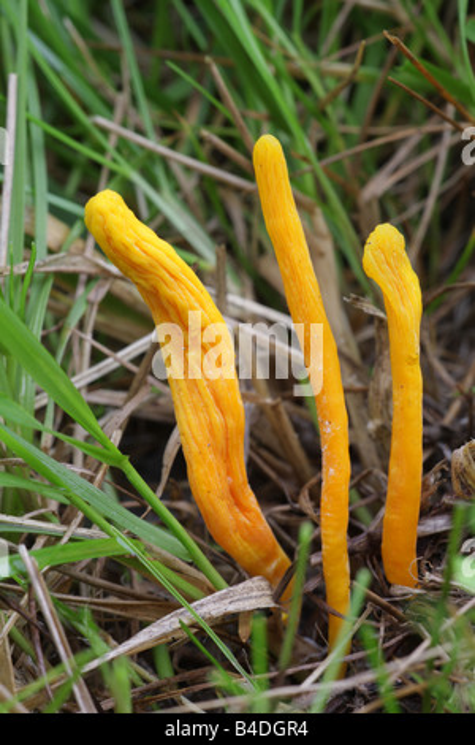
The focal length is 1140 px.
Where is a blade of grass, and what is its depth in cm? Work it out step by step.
Pixel: (296, 595)
Edges: (284, 669), (307, 523)
Apparent size = sqrt((307 - 284)^2 + (669 - 523)^2) = 148 px
Actual size: about 1.7 cm
Depth = focal length * actual size / apparent size = 1140 * 1.7 / 148 = 13.1 cm
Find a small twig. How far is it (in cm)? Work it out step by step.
Pixel: (56, 631)
Edges: (22, 546), (89, 712)
Apparent size = sqrt((89 - 22)^2 + (712 - 546)^2) = 179 px
Actual size: about 2.1 cm
Depth = focal length * actual size / apparent size = 1140 * 2.1 / 179 = 13.4 cm
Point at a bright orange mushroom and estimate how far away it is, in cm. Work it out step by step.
Pixel: (330, 387)
Edges: (268, 135), (334, 639)
Apparent size = sqrt((334 - 268)^2 + (639 - 135)^2) = 508 px
Actual size: about 6.3 cm
Depth = focal length * actual size / apparent size = 1140 * 6.3 / 508 = 14.1 cm
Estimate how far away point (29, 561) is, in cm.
13.5
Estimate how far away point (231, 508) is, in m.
0.149
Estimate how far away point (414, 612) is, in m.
0.147
